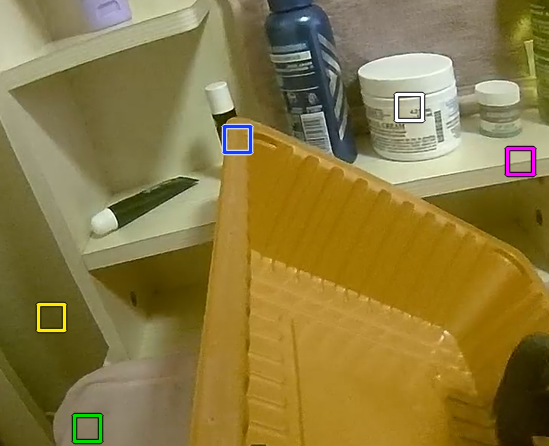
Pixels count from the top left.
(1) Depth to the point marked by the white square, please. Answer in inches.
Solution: 13.4 in, roughly.
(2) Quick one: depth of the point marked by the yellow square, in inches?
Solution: The camera is 19.3 in from the point marked by the yellow square.
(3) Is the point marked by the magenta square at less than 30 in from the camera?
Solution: yes
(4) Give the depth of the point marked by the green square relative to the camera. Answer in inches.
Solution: That's 13.6 in.
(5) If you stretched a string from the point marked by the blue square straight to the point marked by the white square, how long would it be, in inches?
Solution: Around 4.9 in.
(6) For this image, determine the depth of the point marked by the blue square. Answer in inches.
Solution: Depth: 10.8 in.
